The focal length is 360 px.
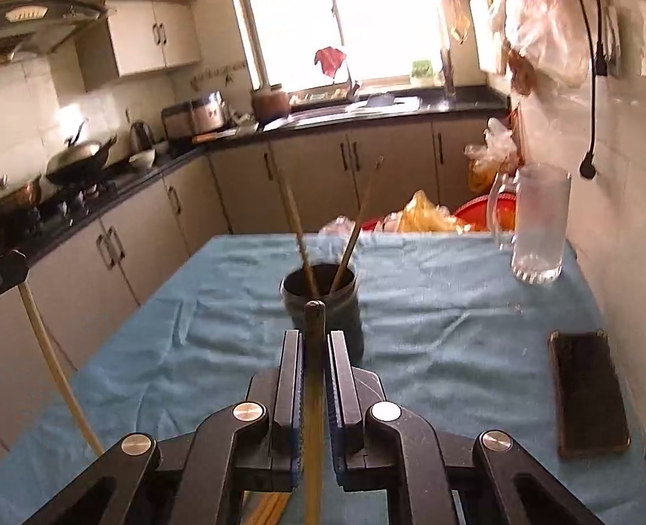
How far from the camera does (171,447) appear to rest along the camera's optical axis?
0.07 meters

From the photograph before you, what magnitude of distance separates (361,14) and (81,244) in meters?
1.85

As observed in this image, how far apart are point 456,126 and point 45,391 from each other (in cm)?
180.3

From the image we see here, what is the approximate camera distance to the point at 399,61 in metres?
1.80

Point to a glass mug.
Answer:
(537,224)

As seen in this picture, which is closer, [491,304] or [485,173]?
[491,304]

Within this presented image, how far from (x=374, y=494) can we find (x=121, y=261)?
1.27 metres

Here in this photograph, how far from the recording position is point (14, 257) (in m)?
0.15

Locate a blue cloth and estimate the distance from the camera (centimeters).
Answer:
(461,311), 44.0 centimeters

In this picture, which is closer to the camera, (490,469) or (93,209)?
(490,469)

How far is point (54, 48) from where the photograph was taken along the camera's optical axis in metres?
1.15

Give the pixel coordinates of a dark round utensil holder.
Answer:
[324, 305]

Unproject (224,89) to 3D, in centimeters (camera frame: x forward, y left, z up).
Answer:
(204.8, 62.2, 110.3)

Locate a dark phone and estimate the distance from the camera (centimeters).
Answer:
(588, 394), 27.3 centimeters

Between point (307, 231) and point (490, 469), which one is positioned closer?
point (490, 469)

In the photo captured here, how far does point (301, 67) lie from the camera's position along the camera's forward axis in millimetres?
1979

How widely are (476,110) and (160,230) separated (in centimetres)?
140.9

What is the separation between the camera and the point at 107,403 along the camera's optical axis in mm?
383

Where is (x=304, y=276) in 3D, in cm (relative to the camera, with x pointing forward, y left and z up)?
(40.6, 2.1, -1.6)

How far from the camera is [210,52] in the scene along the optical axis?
193.2cm

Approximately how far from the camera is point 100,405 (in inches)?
14.95
